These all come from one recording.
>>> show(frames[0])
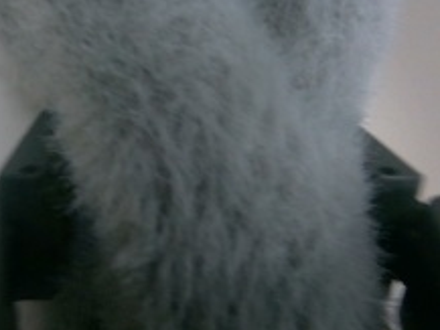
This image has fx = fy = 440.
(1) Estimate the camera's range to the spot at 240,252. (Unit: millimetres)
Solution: 67
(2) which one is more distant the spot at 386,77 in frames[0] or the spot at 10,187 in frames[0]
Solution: spot at 386,77 in frames[0]
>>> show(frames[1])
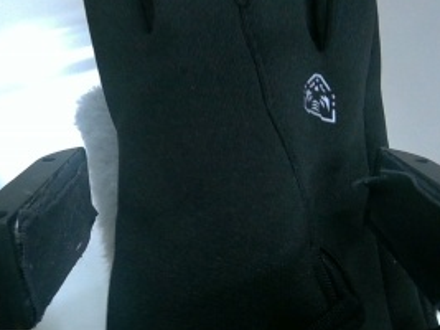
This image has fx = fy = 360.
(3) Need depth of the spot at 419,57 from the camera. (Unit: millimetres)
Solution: 252
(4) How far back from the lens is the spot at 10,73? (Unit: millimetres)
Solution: 177
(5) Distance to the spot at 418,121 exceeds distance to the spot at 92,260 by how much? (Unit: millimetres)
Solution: 73
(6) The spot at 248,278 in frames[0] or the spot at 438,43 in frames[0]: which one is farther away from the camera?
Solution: spot at 438,43 in frames[0]
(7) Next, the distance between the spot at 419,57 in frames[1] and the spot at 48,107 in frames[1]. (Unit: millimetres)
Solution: 239
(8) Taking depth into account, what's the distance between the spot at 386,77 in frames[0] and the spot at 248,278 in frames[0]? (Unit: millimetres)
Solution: 151
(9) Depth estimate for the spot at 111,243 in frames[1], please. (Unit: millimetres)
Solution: 167
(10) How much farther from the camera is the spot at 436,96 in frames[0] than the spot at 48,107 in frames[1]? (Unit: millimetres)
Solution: 31
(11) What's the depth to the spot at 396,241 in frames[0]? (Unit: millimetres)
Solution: 85
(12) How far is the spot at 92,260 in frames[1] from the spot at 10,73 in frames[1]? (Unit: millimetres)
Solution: 103
